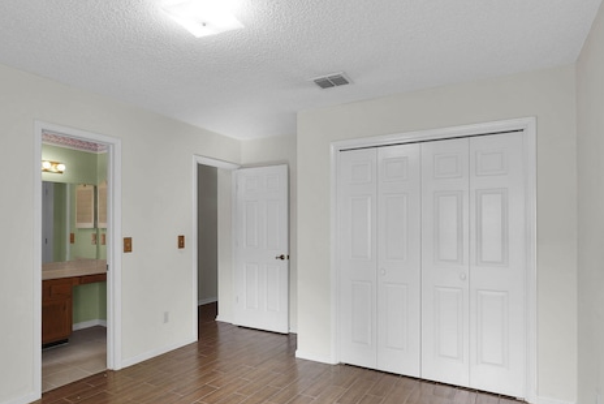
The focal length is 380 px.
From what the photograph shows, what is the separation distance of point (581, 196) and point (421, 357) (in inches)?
71.0

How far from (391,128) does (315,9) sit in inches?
63.4

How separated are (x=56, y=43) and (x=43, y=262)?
134 inches

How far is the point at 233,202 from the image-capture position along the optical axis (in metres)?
5.29

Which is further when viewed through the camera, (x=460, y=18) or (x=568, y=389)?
(x=568, y=389)

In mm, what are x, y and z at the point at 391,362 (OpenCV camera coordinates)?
(831, 1510, 3518)

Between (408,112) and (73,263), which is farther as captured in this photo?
(73,263)

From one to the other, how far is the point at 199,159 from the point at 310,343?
2521 mm

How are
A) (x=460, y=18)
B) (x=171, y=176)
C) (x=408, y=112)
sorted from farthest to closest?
(x=171, y=176), (x=408, y=112), (x=460, y=18)

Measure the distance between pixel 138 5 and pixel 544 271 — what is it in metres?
3.27

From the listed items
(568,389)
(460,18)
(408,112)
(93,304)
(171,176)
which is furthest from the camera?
(93,304)

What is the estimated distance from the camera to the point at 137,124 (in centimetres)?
391

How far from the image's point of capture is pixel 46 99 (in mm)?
3137

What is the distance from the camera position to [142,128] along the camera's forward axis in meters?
3.96

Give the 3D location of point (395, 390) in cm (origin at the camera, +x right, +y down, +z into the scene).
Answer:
(79, 160, 317)

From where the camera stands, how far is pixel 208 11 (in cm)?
212

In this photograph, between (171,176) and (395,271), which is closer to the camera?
(395,271)

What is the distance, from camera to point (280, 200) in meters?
4.93

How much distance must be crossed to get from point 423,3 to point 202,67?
163cm

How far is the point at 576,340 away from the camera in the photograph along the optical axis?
2812 mm

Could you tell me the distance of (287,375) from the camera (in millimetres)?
3447

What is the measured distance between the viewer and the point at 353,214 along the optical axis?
12.4 feet

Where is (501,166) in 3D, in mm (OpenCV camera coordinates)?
(1611, -281, 3170)
